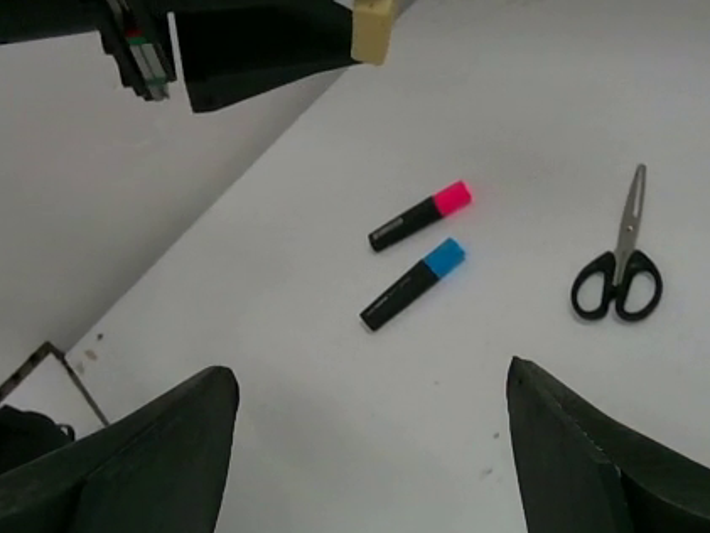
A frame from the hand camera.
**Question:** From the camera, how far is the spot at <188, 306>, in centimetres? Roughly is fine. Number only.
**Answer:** 74

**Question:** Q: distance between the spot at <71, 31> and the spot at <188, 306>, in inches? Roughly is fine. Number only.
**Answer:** 21

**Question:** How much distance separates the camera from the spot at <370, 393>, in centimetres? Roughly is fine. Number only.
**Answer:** 53

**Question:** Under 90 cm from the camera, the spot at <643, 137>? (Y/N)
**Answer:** Y.

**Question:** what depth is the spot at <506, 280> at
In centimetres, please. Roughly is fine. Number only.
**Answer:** 53

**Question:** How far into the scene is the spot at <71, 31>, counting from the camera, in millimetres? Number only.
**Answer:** 241

